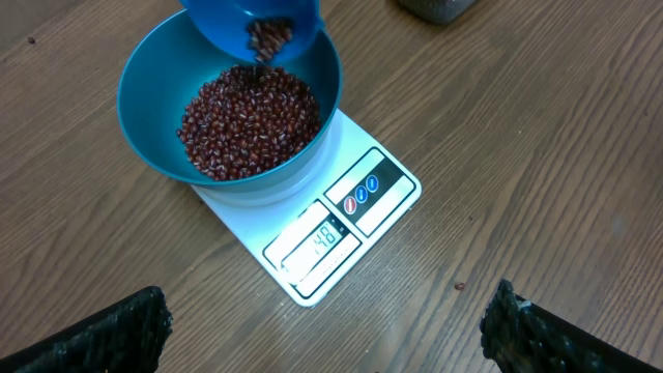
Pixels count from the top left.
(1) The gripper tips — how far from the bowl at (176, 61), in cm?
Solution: approximately 27.9 cm
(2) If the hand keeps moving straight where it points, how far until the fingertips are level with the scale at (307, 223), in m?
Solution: approximately 0.179 m
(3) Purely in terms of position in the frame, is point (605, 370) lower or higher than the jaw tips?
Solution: lower
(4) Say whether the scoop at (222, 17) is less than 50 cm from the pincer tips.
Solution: yes
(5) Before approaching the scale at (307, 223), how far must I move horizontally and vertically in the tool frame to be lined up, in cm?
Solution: left 2.2 cm, then down 8.4 cm
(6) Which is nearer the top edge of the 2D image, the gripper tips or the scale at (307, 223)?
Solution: the scale at (307, 223)
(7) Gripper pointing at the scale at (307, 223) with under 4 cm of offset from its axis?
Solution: no
